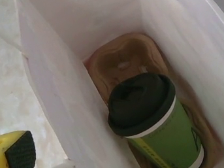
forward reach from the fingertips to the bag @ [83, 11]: 204 mm
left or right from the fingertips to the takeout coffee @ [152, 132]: right
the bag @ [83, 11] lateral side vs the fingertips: left
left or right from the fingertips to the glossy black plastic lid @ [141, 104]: right
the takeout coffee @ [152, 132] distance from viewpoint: 269 mm
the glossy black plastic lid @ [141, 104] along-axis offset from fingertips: 150 mm
